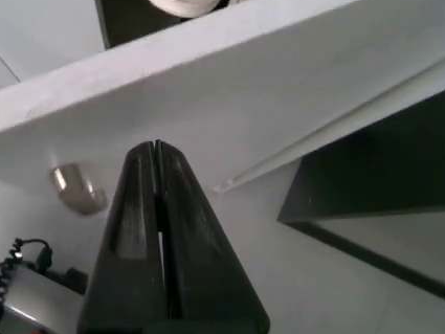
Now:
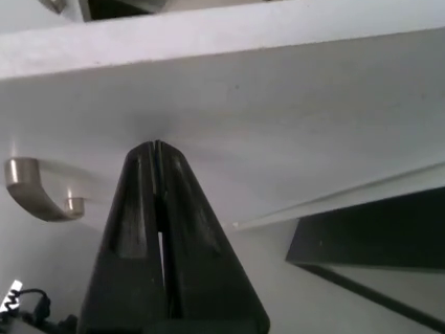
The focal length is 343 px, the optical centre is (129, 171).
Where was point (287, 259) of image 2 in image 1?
[279, 219]
